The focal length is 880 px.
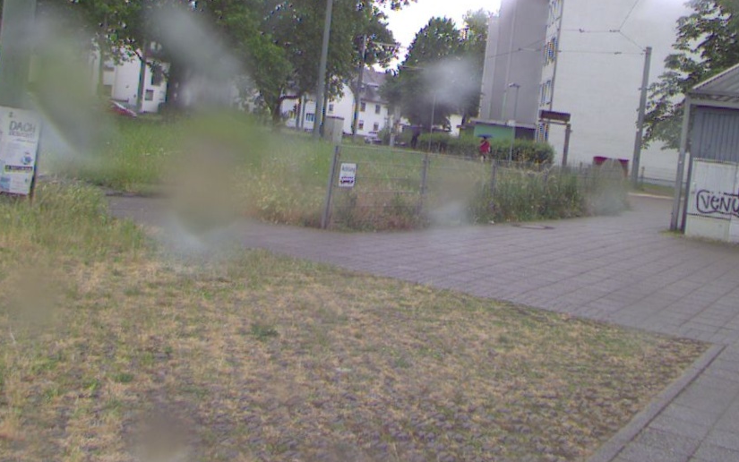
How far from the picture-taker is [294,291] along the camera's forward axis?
7564 millimetres

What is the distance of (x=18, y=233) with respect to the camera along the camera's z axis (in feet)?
27.0

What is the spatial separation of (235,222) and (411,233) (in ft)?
8.53

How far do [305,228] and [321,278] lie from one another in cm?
368

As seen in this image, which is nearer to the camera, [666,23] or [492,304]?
[492,304]

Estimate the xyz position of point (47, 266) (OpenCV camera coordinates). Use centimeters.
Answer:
(-263, 27, 732)

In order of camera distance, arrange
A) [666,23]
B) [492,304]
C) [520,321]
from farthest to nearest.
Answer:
[666,23]
[492,304]
[520,321]

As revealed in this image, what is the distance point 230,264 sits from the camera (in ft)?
27.6

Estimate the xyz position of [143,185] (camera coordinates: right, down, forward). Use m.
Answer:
(-3.82, -0.76, 15.10)

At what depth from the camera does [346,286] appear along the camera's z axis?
8.05 m

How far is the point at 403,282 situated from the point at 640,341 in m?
2.36

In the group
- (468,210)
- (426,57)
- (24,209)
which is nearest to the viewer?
(24,209)

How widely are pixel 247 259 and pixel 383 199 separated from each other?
16.6ft

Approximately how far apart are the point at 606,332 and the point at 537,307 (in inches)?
32.4

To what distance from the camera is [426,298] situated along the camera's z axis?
7.90 m

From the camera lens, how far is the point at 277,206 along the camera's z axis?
12.4 meters

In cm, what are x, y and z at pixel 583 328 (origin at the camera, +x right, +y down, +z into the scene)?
(178, 77, 737)

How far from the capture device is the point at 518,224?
1612 cm

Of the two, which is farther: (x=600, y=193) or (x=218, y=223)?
(x=600, y=193)

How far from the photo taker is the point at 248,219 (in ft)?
40.5

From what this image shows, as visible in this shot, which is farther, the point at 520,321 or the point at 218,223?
the point at 218,223

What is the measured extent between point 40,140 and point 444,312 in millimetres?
4753

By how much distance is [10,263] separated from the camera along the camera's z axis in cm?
725
